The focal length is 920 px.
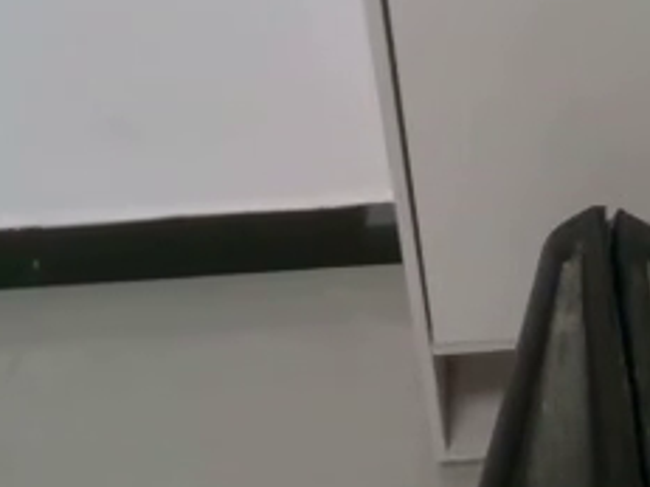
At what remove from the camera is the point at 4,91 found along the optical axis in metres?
0.825

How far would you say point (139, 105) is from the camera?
822 mm

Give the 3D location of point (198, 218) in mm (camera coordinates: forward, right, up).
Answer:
(876, -109, 22)

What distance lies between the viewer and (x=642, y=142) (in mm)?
510

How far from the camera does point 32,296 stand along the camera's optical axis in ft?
3.039

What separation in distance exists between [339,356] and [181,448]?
5.78 inches

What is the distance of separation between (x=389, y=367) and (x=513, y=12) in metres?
0.401

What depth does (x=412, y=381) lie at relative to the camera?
78.4 cm

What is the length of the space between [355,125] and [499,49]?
0.335 meters

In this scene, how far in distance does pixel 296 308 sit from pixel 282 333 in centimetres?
3.1

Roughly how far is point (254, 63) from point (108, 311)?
10.76 inches

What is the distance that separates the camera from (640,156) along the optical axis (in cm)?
51.6

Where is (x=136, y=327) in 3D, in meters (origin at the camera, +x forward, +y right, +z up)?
(0.878, -0.163, -0.076)

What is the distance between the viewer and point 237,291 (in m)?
0.888

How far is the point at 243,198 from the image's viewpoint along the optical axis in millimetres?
867

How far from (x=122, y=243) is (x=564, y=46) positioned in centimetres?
52.7

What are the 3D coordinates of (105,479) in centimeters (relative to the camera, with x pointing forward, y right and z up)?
(76.9, -16.7, -18.6)

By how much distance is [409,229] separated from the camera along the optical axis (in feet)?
1.827
